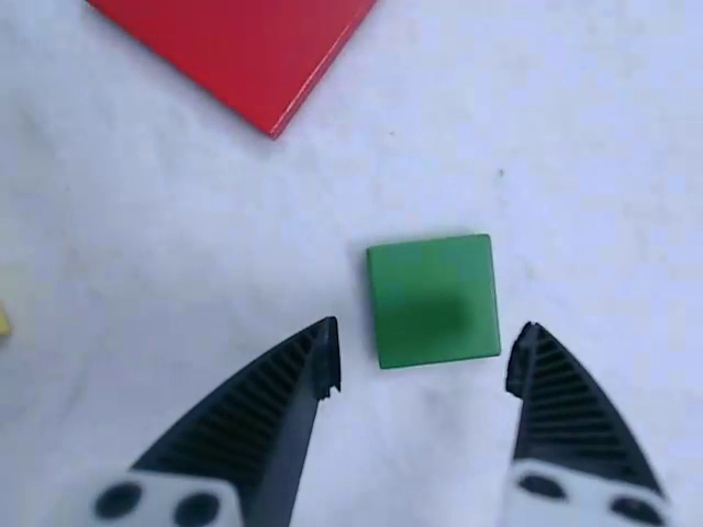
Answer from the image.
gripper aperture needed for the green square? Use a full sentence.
A grasp on the green square requires a jaw opening of about 3.5 centimeters.
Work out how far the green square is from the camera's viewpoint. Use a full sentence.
From where the picture was taken, the green square is about 13.9 centimeters away.
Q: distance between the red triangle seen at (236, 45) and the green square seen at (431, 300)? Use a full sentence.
The Euclidean distance from the red triangle to the green square measures 8.8 centimeters.
